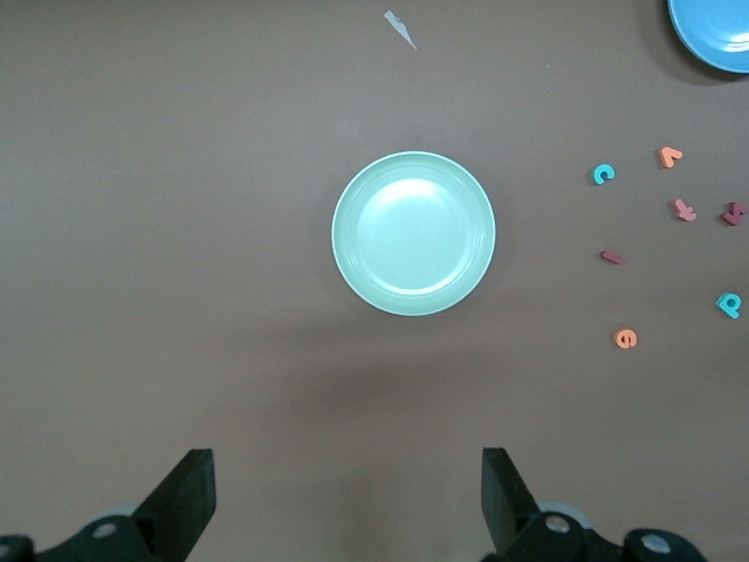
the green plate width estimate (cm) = 19.8
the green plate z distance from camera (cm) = 56.7
